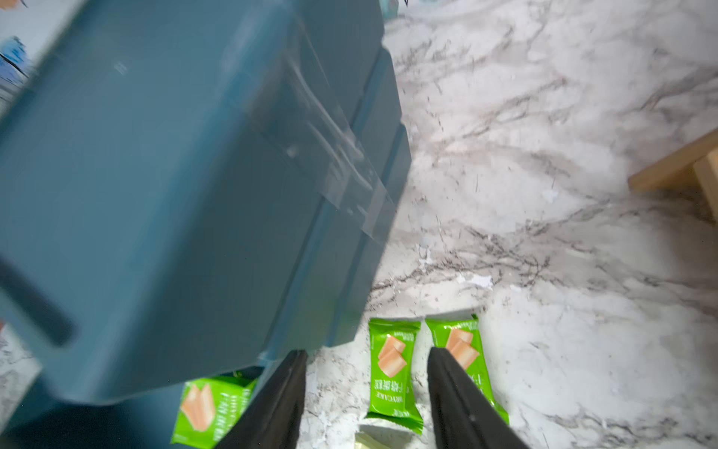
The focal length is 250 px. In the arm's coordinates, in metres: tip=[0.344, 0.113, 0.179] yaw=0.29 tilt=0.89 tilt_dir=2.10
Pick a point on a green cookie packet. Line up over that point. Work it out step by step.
Green cookie packet: at (392, 335)
Where the gripper would land: (409, 349)
Offset right in the image ≈ -0.016 m
Offset up in the image ≈ 0.011 m
Image right, in the arm's axes = (cos(yaw), sin(yaw)) = (cos(0.29), sin(0.29)) = (0.958, 0.286)
Image up, in the arm's axes = (-sin(yaw), cos(yaw)) = (-0.286, 0.958)
Move = offset right · image right + offset up · image up = -0.016 · (0.958, 0.286) + 0.011 · (-0.286, 0.958) = (-0.018, 0.006) m
Goal = tip + move = (0.344, 0.113) + (-0.018, 0.006) = (0.326, 0.119) m
Length of the move = √((-0.018)² + 0.006²) = 0.019 m
Lined up before the move (within 0.02 m)? 0.019 < 0.02, so yes
